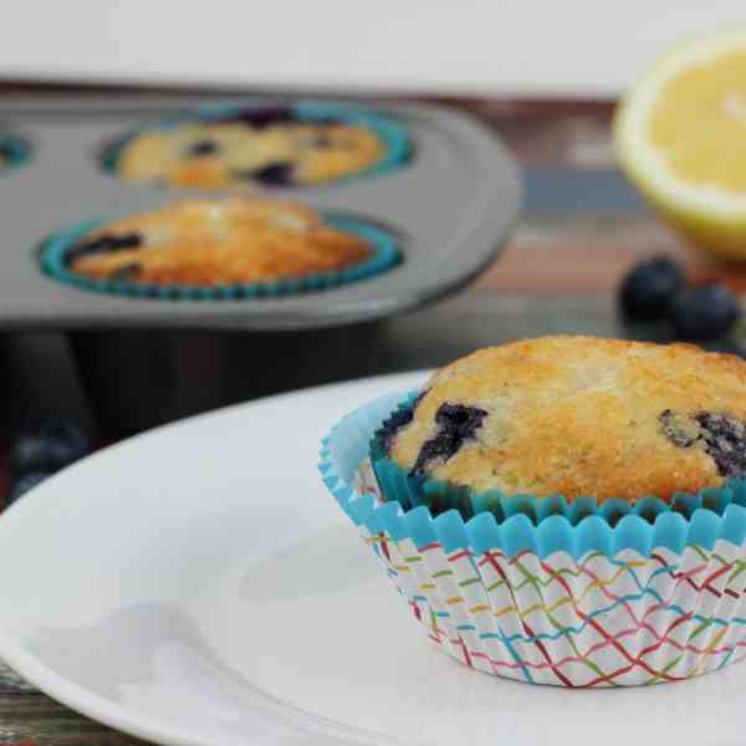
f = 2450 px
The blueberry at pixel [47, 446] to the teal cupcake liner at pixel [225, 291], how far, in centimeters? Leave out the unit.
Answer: 4.9
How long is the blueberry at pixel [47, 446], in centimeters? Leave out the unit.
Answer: 1.4
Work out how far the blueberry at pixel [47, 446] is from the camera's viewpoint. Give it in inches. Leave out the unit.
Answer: 17.2
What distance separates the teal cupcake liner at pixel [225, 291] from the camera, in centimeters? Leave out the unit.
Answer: 46.3
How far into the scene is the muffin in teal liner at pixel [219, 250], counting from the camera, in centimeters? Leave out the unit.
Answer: 47.6
